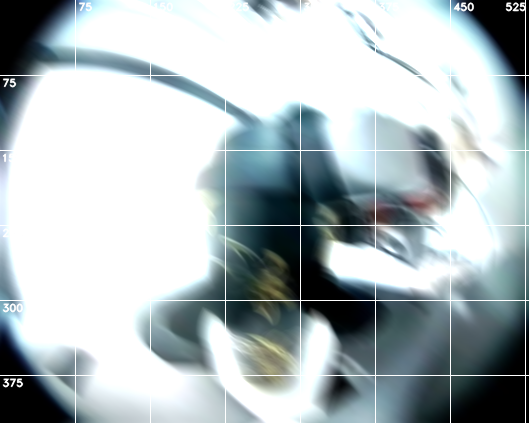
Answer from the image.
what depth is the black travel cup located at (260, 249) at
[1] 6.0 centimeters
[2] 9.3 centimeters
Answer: [1]
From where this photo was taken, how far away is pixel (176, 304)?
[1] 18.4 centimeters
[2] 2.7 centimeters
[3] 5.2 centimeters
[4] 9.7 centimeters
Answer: [3]
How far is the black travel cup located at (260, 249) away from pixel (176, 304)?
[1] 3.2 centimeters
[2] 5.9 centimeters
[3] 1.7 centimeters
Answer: [2]
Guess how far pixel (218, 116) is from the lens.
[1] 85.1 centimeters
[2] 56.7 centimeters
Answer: [1]
